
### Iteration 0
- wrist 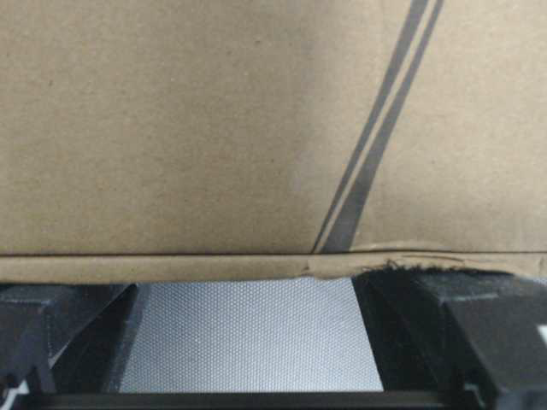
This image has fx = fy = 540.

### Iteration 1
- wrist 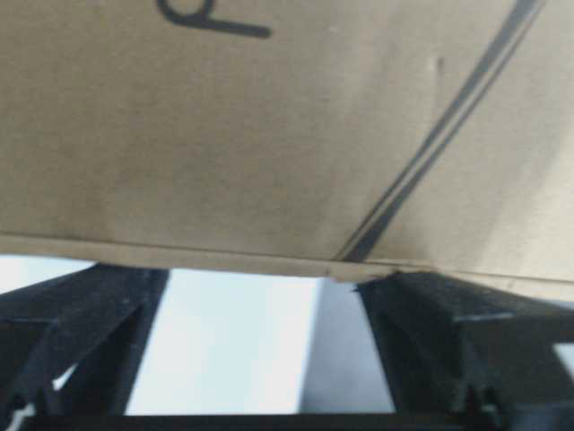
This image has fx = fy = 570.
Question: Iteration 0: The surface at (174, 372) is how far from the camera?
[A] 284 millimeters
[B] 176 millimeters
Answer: [B]

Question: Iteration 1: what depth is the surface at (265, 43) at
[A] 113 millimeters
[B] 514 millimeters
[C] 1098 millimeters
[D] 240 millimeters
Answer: [A]

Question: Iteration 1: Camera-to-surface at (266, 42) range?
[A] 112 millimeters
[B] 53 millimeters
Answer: [A]

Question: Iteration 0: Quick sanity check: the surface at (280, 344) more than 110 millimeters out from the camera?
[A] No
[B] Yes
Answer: [B]

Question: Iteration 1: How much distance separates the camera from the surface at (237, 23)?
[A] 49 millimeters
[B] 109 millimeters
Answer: [B]

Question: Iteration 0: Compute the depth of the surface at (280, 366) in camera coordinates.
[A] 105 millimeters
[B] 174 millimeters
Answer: [B]

